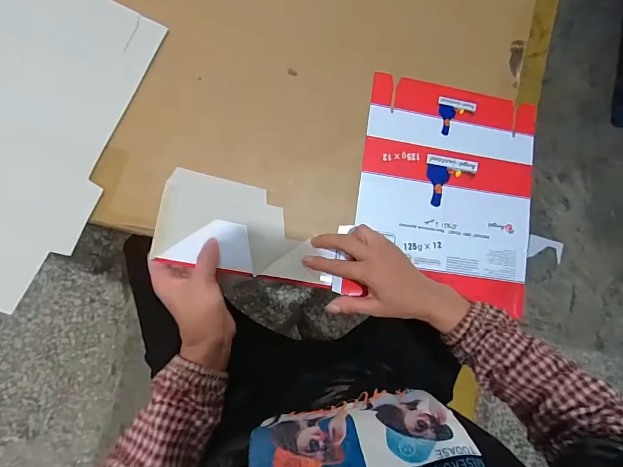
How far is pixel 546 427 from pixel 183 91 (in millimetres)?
542

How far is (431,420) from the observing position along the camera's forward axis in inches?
9.33

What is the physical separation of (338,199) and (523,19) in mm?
375

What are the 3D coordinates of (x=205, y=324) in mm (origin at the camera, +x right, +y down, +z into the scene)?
(-103, 89, 360)

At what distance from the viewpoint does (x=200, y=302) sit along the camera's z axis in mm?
360

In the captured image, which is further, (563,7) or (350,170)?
(563,7)

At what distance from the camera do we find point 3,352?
42.61 inches

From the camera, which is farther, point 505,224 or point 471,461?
point 505,224

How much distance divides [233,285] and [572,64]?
1518 mm

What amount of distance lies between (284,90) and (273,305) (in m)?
0.801

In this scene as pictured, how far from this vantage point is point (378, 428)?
0.234 meters

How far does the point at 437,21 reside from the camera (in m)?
0.518

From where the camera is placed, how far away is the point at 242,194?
0.439m

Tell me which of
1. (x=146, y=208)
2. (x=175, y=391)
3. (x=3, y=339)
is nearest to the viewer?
(x=175, y=391)

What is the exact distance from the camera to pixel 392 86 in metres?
0.477

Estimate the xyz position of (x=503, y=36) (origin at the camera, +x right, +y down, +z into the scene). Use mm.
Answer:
(272, -279, 503)

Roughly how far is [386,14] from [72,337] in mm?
1164

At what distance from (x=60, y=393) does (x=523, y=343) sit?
1231mm

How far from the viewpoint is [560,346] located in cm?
128.4

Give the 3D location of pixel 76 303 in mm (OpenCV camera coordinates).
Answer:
(-685, 206, 1105)

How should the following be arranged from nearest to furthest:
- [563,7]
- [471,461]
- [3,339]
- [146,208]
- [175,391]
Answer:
[471,461] < [175,391] < [146,208] < [3,339] < [563,7]

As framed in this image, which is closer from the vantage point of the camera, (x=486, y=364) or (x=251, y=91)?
(x=486, y=364)

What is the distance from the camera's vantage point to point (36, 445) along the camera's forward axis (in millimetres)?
1072
